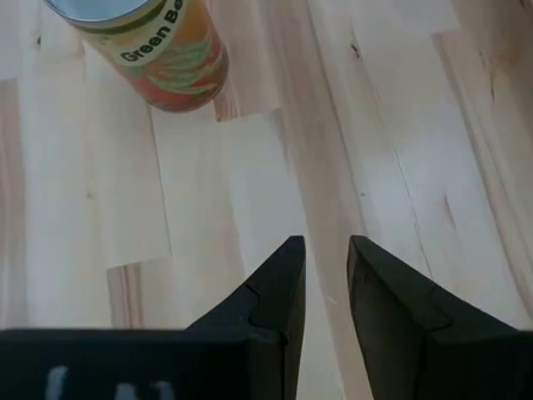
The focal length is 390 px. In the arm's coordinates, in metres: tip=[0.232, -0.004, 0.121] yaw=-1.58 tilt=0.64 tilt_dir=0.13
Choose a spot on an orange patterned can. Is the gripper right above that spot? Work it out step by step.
Orange patterned can: at (136, 12)
Where the gripper would land: (331, 278)
Gap right in the image: about -0.082 m
Gap up in the image: about 0.109 m
Image right, in the arm's axes = (cos(yaw), sin(yaw)) = (cos(-1.58), sin(-1.58)) = (-0.009, -1.000)
Image up, in the arm's axes = (-sin(yaw), cos(yaw)) = (1.000, -0.009)
Move = gap right * image right + gap up * image up = -0.082 * (-0.009, -1.000) + 0.109 * (1.000, -0.009) = (0.110, 0.081) m
New position = tip + move = (0.232, -0.004) + (0.110, 0.081) = (0.342, 0.077) m
Distance to move = sqrt(0.110^2 + 0.081^2) = 0.137 m
Lined up (within 0.02 m)? 0.137 >= 0.02, so no
